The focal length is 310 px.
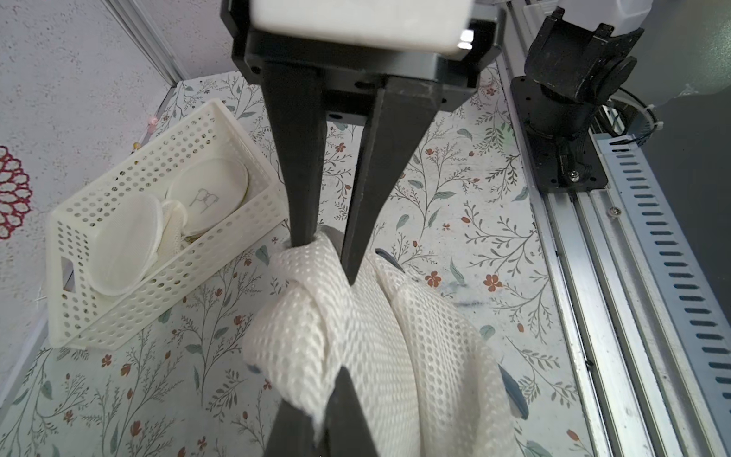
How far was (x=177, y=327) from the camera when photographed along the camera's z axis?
1.351ft

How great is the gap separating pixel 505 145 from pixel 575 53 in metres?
0.146

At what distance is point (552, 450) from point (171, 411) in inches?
15.84

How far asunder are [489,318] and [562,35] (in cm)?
28.9

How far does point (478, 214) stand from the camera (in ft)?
1.402

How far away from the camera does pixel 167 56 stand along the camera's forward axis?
0.689 m

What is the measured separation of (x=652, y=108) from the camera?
0.465m

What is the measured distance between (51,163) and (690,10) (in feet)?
3.561

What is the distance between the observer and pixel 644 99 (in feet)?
1.556

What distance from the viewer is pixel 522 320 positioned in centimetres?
36.5

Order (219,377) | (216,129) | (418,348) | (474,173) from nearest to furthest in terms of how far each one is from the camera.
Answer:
(418,348) → (219,377) → (474,173) → (216,129)

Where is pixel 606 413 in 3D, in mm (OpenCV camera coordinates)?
(214, 154, 324)

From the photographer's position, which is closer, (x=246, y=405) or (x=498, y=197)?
(x=246, y=405)

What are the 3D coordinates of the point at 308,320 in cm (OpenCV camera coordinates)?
(-1.7, 2.5, 8.9)

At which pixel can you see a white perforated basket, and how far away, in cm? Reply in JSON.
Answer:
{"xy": [171, 287], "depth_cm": 40.5}

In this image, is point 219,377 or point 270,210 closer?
point 219,377

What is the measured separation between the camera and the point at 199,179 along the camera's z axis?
529 millimetres

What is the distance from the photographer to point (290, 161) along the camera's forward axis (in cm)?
11.1
